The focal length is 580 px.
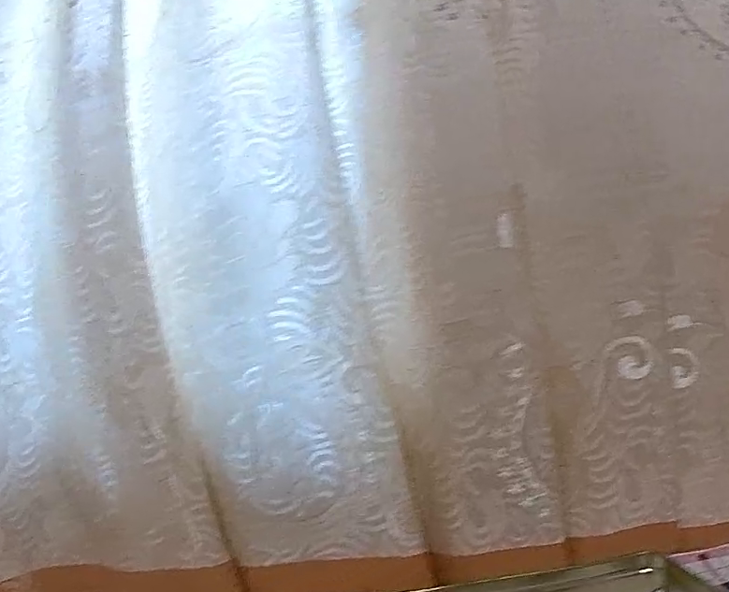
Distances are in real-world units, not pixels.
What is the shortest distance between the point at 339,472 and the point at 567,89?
30.6 cm

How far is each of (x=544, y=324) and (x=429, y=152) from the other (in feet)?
0.46

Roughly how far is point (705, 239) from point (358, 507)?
308mm

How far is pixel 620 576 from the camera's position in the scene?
0.27m

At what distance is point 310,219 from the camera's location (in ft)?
1.23

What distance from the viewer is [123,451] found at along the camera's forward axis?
0.39 metres

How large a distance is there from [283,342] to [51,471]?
9.83 inches

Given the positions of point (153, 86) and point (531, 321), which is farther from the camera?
point (153, 86)

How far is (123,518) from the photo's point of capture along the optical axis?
1.303 feet

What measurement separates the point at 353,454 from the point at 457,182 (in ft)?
0.64

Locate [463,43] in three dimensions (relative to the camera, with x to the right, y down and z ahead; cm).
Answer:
(5.9, -18.1, 37.4)

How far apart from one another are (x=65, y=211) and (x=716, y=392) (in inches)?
19.47

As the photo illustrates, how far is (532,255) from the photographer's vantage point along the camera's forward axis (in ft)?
1.20

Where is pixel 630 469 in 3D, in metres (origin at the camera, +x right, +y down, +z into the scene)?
(0.186, 0.117, 0.358)

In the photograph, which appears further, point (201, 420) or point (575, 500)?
point (201, 420)

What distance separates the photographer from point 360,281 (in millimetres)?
382

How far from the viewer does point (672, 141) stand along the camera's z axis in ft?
1.16

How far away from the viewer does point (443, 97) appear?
381 mm

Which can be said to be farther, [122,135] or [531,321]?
[122,135]

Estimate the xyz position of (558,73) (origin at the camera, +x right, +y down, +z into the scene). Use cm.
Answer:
(12.2, -16.1, 36.3)

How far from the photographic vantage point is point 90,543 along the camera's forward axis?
1.364ft
